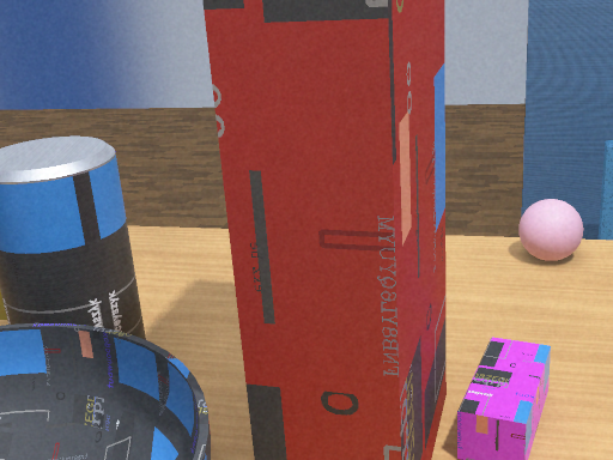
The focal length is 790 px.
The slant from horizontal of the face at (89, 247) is 90°.
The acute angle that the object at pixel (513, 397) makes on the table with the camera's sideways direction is 66°.
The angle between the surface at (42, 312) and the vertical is 0°.
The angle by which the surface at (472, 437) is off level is 90°.
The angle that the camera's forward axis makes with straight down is 68°.
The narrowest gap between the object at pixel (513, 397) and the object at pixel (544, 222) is 14 cm.
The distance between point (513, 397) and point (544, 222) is 19 cm.
